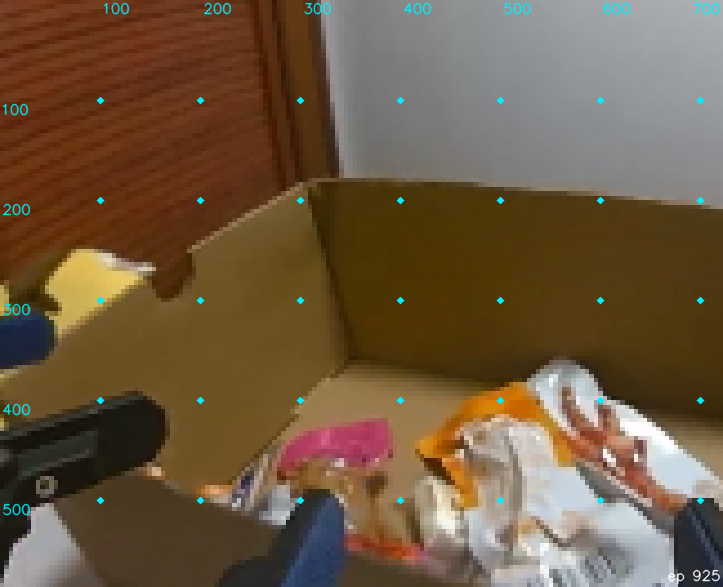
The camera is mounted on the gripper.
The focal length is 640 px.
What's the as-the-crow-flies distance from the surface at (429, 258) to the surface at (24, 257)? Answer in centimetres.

approximately 69.2 cm

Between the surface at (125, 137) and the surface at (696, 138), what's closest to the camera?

the surface at (125, 137)

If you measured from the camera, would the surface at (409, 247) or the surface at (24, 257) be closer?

the surface at (409, 247)

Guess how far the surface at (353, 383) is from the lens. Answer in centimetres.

approximately 40.7 cm

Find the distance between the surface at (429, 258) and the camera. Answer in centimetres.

approximately 36.7 cm

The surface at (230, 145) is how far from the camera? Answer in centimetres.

approximately 117.7 cm

